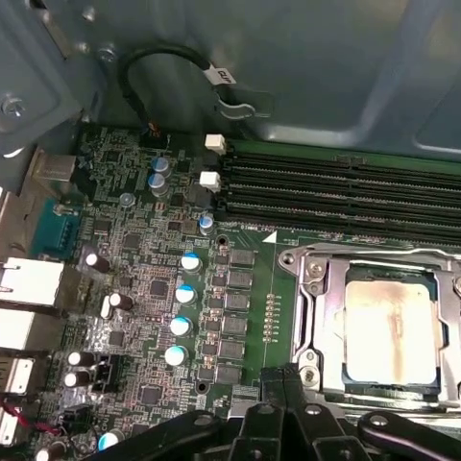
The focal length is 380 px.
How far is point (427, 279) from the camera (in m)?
0.176
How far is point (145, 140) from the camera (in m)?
0.198
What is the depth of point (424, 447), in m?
0.091
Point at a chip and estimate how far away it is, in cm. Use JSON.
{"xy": [229, 374], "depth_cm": 16.1}
